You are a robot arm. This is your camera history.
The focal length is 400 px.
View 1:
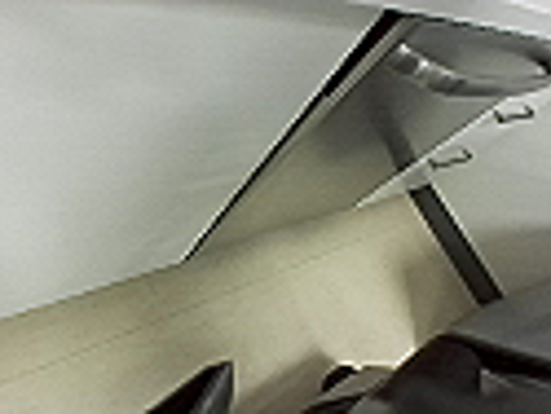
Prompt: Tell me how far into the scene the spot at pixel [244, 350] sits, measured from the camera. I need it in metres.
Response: 1.03

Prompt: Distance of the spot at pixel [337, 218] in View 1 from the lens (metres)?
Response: 1.42

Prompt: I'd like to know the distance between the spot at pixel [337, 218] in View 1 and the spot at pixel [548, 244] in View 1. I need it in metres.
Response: 0.72

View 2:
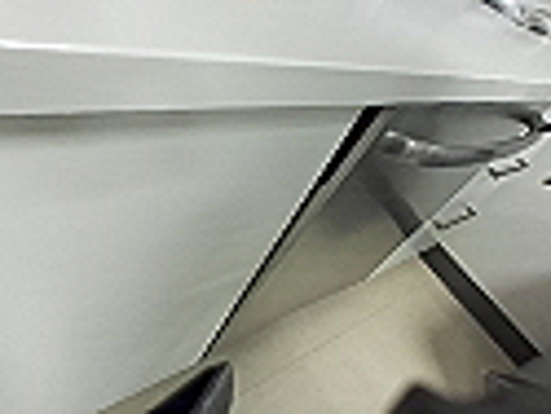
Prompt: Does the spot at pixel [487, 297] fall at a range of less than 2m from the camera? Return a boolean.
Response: true

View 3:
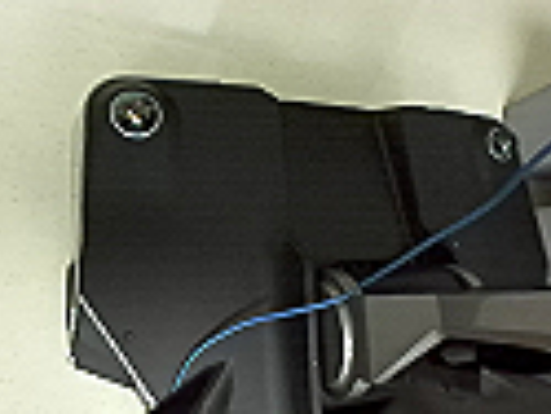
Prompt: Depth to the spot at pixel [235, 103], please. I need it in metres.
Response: 0.49

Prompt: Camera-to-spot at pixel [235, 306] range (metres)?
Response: 0.42

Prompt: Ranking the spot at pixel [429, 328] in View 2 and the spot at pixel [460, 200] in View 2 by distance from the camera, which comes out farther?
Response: spot at pixel [429, 328] in View 2

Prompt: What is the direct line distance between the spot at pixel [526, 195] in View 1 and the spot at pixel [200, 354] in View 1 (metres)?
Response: 1.17

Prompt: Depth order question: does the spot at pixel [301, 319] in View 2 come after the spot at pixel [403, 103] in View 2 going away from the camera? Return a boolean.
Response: true

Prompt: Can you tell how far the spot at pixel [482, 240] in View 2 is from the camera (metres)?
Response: 1.46

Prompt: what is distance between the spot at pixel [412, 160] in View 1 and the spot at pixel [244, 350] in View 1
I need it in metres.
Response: 0.67

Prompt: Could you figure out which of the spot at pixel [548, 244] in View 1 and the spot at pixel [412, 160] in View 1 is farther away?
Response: spot at pixel [548, 244] in View 1

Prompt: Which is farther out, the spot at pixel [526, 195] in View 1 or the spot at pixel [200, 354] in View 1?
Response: spot at pixel [526, 195] in View 1

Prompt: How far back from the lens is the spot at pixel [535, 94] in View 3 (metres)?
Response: 0.96

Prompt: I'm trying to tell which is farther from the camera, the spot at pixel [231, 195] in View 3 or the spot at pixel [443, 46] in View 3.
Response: spot at pixel [443, 46] in View 3

